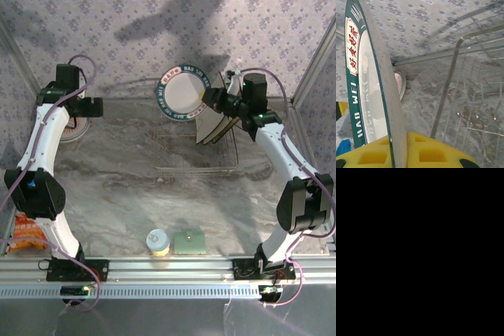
depth of point (436, 71)
Answer: The camera is separated from point (436, 71) by 22.9 in.
in the picture how much farther away point (476, 70) is than point (499, 96)
Answer: The depth of point (476, 70) exceeds that of point (499, 96) by 2.8 in.
Tell me how far it is between point (467, 94) and point (499, 96).
Answer: A straight line from point (467, 94) to point (499, 96) would be 3.2 in long.
Need the farther of point (480, 99) and point (398, 129) from the camera.
Answer: Looking at point (480, 99) and point (398, 129), the one further back is point (480, 99).
Which object, point (467, 94) or point (376, 27), has more distance to the camera?
Answer: Depth comparison of point (467, 94) and point (376, 27): the farther is point (467, 94).
